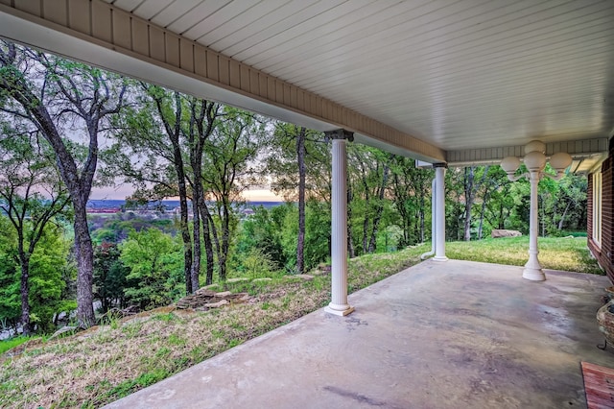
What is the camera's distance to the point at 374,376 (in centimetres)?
269

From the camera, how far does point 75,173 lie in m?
4.77

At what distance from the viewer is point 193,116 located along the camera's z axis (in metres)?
6.52

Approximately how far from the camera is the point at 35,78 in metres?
4.46

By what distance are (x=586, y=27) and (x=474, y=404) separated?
9.57ft

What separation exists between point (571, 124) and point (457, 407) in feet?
16.6

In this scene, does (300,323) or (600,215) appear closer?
(300,323)

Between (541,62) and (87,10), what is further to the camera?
(541,62)

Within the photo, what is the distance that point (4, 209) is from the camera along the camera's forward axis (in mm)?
4320

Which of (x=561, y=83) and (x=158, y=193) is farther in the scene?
(x=158, y=193)

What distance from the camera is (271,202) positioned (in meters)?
8.66

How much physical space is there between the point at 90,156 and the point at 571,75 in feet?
21.8

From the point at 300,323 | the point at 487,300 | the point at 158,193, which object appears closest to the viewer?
the point at 300,323

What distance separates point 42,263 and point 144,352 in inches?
111

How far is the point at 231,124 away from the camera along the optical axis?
742cm

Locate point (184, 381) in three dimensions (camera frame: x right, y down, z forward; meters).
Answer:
(-1.11, 1.60, 2.64)

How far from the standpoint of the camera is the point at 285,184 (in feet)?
29.0

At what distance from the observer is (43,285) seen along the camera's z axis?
4.78 meters

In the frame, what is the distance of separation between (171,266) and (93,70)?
13.0ft

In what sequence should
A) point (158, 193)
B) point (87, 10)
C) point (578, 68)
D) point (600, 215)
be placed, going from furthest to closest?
point (600, 215), point (158, 193), point (578, 68), point (87, 10)

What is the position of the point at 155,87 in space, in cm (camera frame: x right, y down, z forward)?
(-313, -241, 604)

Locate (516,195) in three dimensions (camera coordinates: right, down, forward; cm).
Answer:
(1110, -48, 1545)

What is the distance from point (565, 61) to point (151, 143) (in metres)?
6.45
